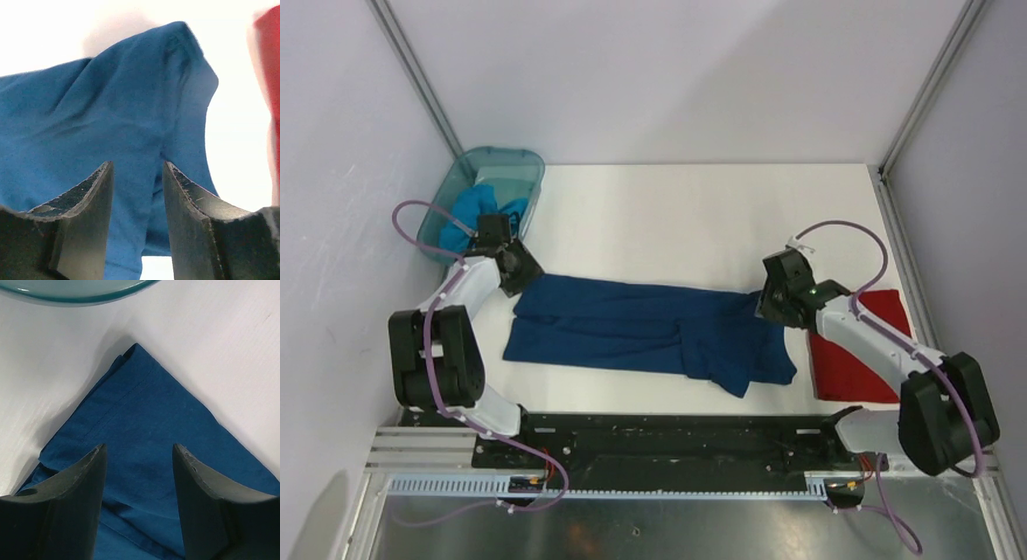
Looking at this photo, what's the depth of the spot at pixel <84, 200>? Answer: ~3.3 inches.
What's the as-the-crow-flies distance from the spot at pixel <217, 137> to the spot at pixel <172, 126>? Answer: ~1.6 inches.
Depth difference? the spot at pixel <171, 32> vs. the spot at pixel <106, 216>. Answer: ~2.0 inches.
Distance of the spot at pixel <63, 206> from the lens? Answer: ~3.1 inches.
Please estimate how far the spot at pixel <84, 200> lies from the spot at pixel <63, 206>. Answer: ~0.3 inches.
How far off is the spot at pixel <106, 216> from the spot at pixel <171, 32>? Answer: ~5.3 inches.
